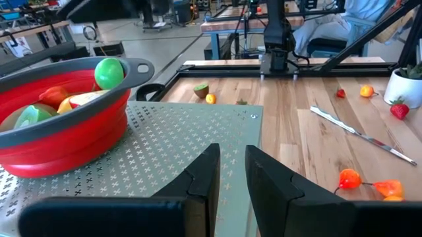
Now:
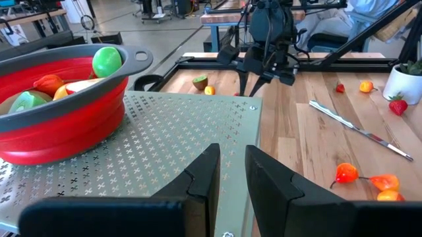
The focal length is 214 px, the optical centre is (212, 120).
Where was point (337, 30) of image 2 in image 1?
[335, 34]
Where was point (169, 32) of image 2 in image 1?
[169, 40]
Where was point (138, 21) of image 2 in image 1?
[139, 30]
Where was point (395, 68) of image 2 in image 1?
[394, 72]
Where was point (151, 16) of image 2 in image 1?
[152, 25]
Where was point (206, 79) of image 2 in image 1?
[207, 87]
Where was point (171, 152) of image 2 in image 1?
[173, 162]
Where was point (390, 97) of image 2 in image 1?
[391, 101]
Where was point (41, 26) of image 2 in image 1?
[44, 37]
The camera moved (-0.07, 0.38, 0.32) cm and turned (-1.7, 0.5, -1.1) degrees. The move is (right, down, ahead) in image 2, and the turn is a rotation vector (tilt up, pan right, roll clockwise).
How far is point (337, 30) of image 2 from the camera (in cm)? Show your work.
In image 1: (335, 34)
Lens distortion: small
With the camera's turn undone = (335, 34) rotated by (1.7, -0.5, 1.1) degrees = (336, 29)
Disparity in x = 336 − 337 = -1 px, too small to triangulate
Estimated depth ≈ 174.9 cm
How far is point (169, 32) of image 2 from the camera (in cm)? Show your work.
In image 1: (169, 40)
Lens distortion: small
With the camera's turn undone = (169, 40) rotated by (1.7, -0.5, 1.1) degrees = (168, 32)
Disparity in x = 168 − 169 = -1 px, too small to triangulate
Estimated depth ≈ 473.0 cm
